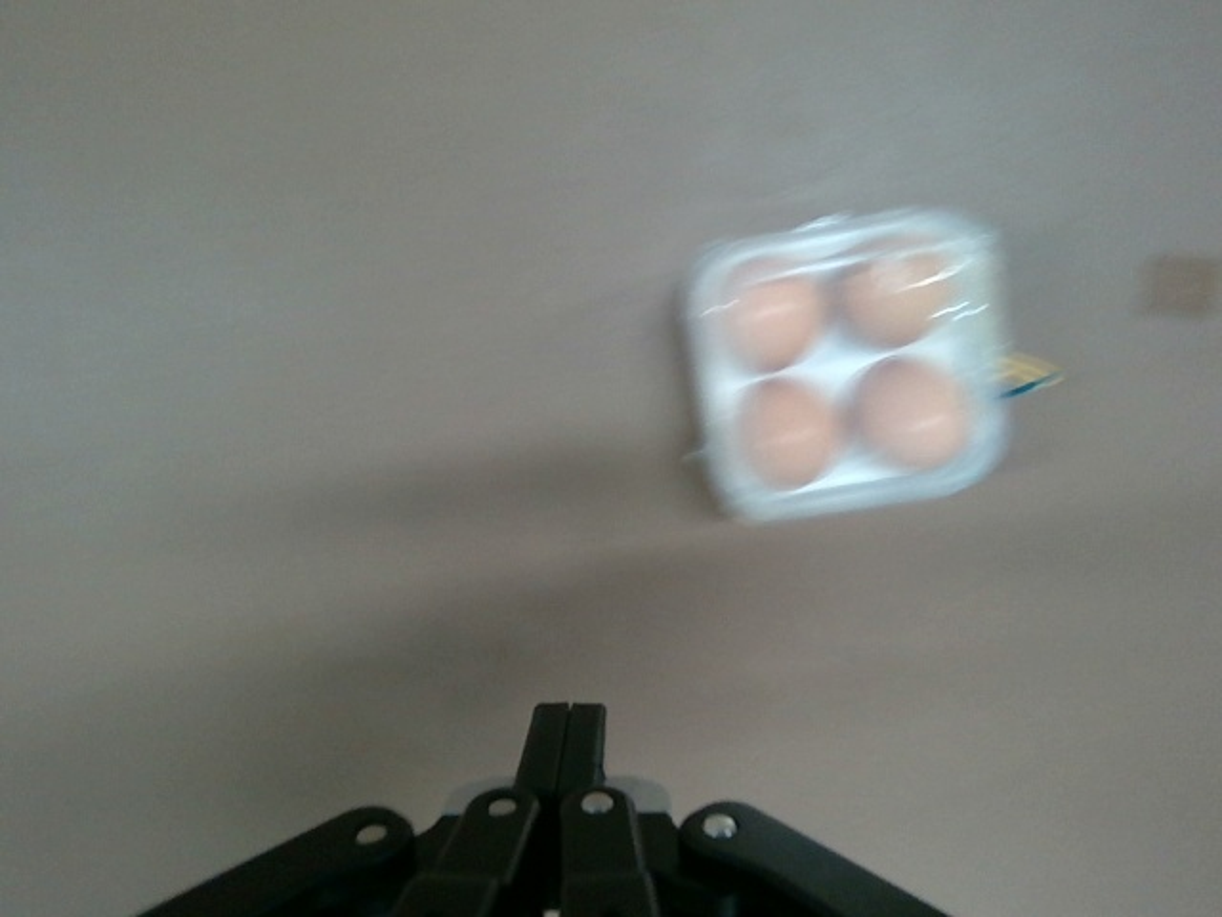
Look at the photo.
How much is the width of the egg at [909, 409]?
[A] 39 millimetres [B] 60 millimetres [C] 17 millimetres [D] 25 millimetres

A

